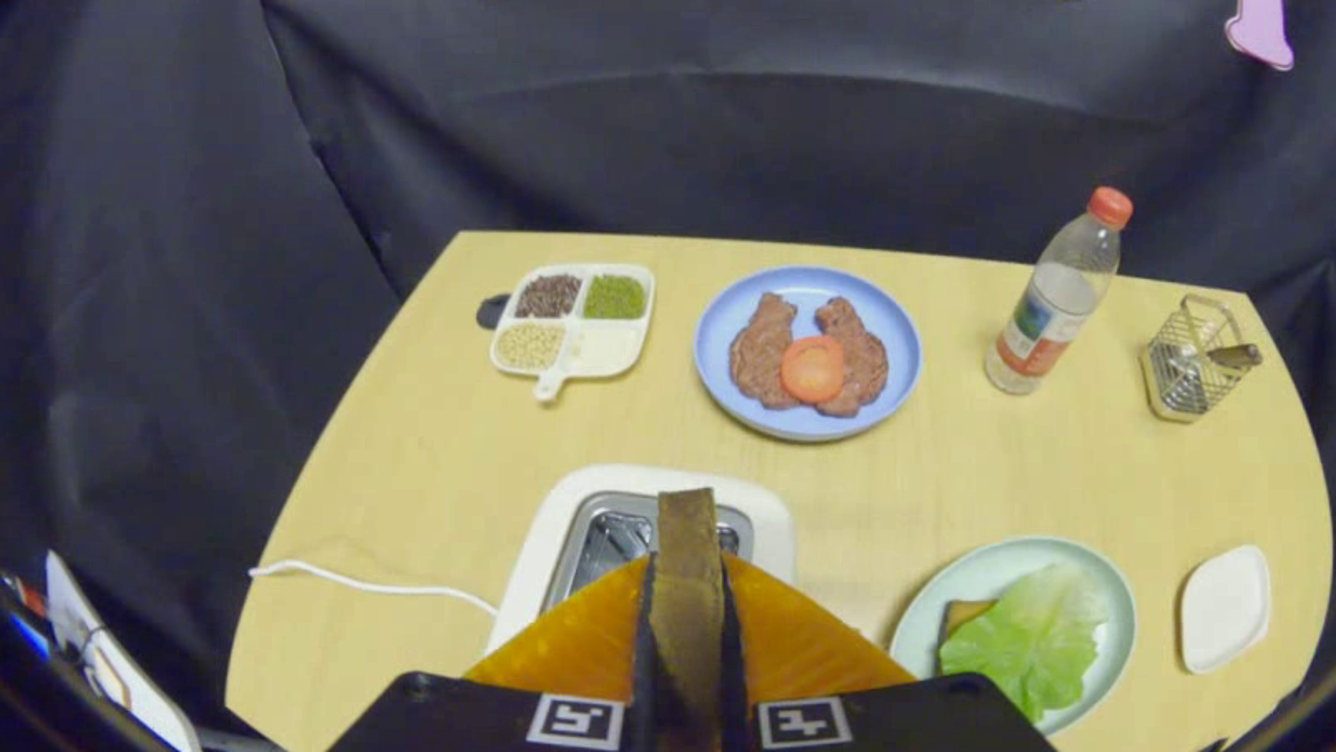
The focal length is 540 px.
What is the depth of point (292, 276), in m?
0.624
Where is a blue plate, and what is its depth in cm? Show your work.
Pixel: (805, 286)
Edge pixels: (696, 353), (920, 353)
Size in the image = 920 - 696 = 224 px
Actual size ≈ 21.0 cm
Depth = focal length * actual size / size in the image = 540 * 21.0 / 224 = 50.6 cm
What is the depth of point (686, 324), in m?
0.534
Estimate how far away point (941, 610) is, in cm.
30.0
